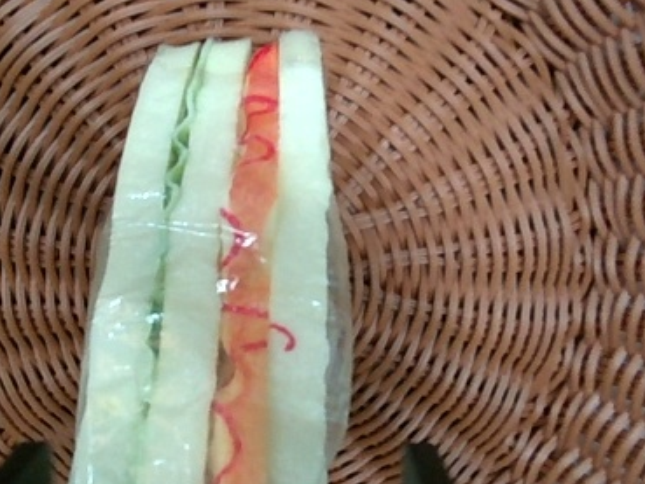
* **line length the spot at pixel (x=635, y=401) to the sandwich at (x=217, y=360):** 13.6 cm.
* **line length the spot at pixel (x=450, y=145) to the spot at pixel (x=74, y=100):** 11.6 cm.
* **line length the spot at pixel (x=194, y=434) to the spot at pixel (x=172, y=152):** 6.6 cm.
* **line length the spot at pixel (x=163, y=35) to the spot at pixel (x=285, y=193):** 8.1 cm.
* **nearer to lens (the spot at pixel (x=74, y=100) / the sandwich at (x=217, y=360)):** The sandwich at (x=217, y=360).
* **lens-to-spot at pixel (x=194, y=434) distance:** 12.8 cm.
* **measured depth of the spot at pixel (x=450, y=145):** 20.9 cm.
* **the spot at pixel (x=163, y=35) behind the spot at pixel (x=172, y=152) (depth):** 4.3 cm.
